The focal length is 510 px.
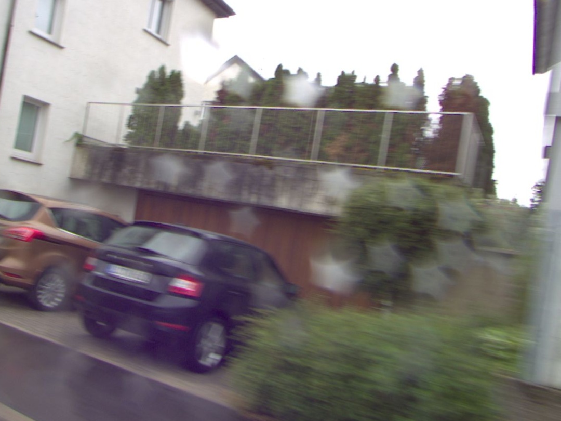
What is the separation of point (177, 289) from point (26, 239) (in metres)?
2.66

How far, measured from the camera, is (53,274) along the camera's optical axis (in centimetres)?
660

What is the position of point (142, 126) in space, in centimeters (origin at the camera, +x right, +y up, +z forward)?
(-331, 194, 1194)

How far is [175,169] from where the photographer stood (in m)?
10.4

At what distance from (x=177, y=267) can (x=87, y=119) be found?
27.3ft

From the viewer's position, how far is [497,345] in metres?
3.96

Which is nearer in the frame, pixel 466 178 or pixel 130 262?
pixel 130 262

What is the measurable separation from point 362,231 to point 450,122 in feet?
13.6

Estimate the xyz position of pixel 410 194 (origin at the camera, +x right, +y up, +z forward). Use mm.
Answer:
(1407, 174, 6024)

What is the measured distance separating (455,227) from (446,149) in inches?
157

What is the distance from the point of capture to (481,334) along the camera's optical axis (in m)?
4.23

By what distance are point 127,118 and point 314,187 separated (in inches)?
256

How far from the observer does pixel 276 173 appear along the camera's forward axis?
9.50 m

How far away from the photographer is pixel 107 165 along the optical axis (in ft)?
36.8

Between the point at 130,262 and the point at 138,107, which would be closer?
the point at 130,262

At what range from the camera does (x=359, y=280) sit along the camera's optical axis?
6.14 metres

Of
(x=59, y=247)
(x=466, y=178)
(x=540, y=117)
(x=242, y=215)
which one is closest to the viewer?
(x=540, y=117)

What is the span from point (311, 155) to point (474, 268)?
460 centimetres

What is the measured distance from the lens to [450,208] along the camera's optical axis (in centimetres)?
564

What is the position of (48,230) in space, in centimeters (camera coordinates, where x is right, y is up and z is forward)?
(-315, -26, 658)

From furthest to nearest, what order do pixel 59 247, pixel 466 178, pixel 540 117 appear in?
pixel 466 178 > pixel 59 247 > pixel 540 117

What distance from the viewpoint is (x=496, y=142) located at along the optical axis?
12.1 m

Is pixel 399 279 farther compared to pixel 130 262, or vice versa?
pixel 399 279
